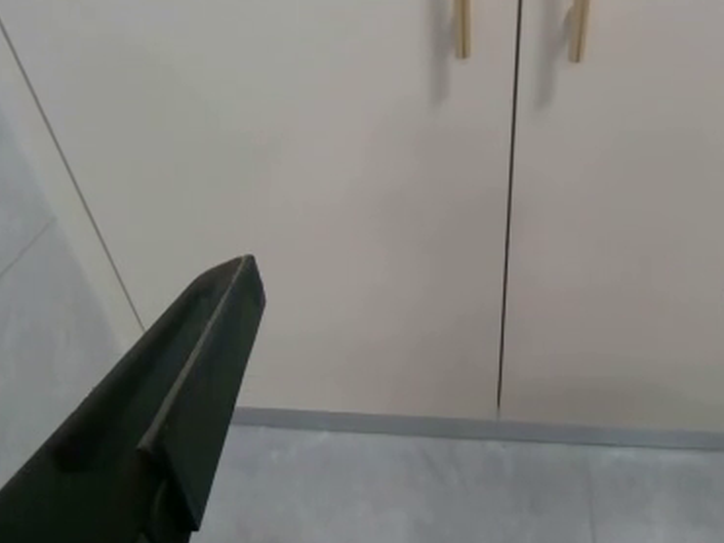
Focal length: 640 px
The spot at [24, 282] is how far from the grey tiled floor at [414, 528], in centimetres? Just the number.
50.7
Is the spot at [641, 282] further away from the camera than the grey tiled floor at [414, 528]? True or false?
false
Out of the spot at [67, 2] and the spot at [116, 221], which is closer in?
spot at [67, 2]
